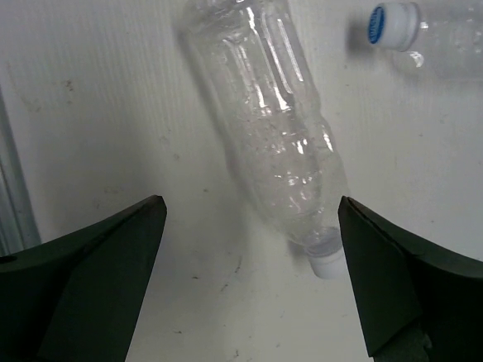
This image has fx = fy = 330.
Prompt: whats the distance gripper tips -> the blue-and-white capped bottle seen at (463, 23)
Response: about 248 mm

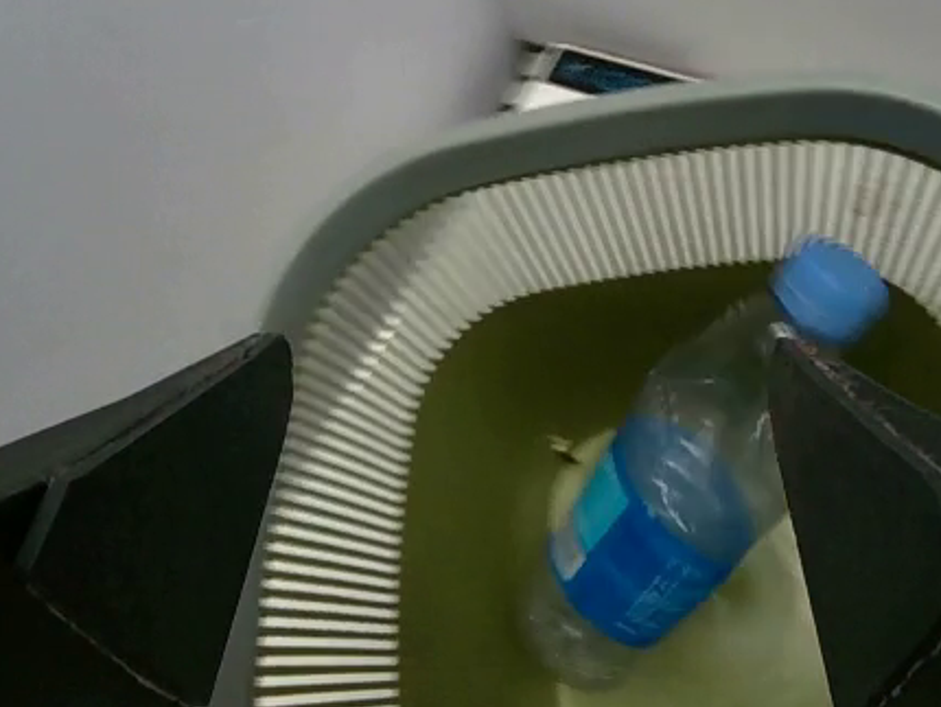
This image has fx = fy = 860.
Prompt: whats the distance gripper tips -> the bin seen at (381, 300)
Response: about 173 mm

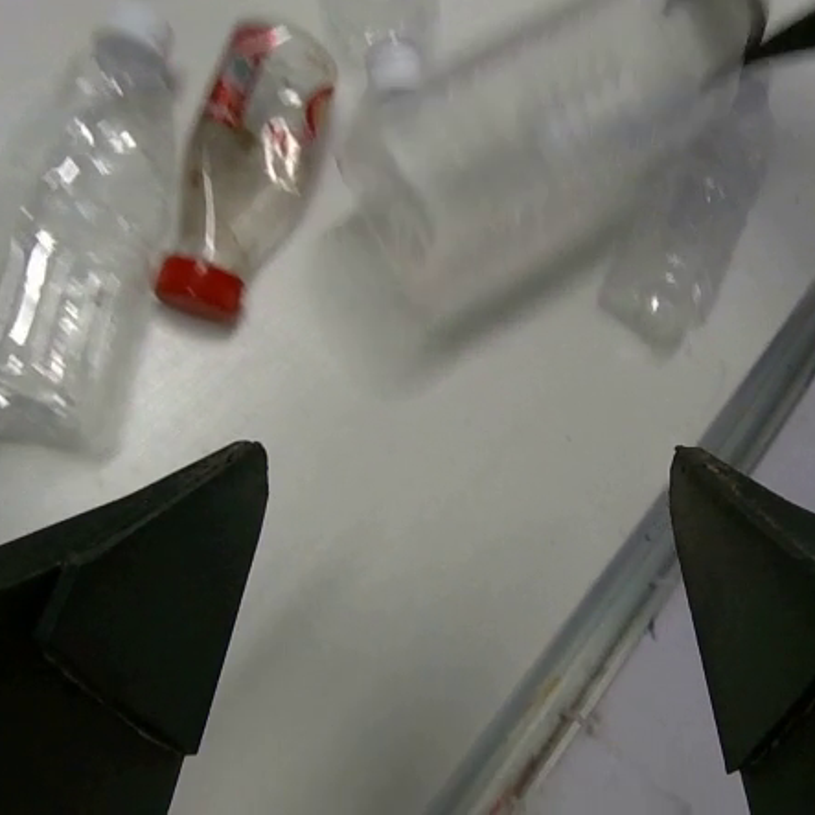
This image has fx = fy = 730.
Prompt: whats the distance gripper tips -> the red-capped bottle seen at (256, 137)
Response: about 267 mm

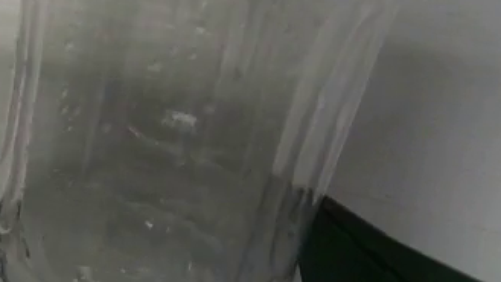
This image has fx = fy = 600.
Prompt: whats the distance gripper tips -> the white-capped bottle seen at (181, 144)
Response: about 18 mm

